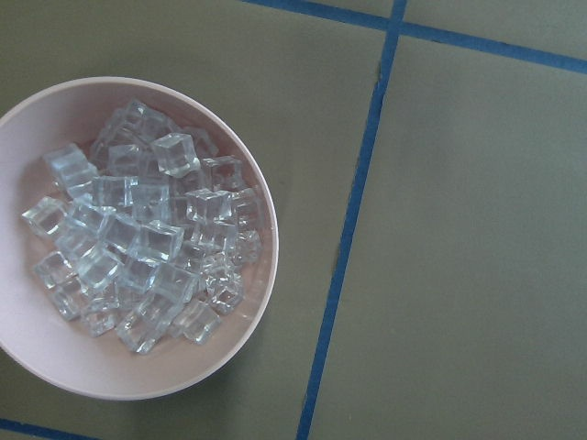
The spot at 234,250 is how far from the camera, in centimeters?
30.5
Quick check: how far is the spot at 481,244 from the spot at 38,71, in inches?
15.4
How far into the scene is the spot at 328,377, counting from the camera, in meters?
0.365
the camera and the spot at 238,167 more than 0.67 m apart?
no
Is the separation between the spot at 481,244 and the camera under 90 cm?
yes
